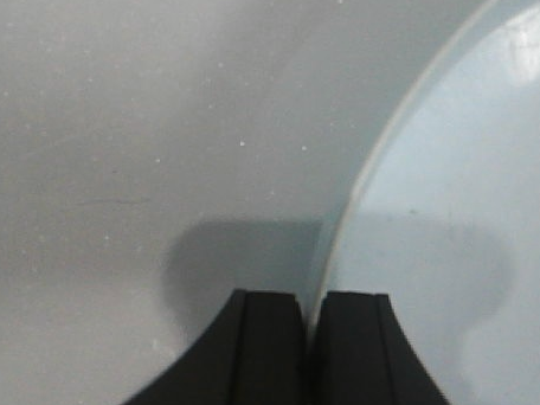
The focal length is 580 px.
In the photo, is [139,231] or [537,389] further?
[537,389]

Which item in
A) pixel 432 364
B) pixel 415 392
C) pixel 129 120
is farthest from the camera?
pixel 432 364

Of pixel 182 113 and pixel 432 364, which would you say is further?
pixel 432 364

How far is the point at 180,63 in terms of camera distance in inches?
5.07

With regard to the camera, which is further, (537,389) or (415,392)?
(537,389)

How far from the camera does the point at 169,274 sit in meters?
0.142

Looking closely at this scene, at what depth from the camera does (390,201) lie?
0.137m

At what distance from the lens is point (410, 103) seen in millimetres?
133

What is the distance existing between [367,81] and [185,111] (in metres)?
0.044

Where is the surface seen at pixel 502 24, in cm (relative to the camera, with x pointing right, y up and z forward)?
(5.4, 4.2, 13.3)

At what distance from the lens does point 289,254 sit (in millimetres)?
146

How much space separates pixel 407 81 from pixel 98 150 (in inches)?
2.92

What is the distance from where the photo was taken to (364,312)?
0.105m

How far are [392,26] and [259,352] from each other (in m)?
0.084

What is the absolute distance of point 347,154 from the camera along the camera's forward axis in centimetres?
14.3

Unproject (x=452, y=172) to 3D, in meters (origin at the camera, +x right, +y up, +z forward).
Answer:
(0.045, 0.007, 0.140)

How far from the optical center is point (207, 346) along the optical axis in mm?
91

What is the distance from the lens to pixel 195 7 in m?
0.126

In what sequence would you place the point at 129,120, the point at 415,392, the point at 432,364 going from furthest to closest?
the point at 432,364 > the point at 129,120 > the point at 415,392

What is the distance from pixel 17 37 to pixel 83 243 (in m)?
0.045

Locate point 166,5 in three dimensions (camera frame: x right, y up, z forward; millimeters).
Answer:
(-22, 41, 125)

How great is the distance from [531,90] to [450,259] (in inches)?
1.83

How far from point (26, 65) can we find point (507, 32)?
106mm
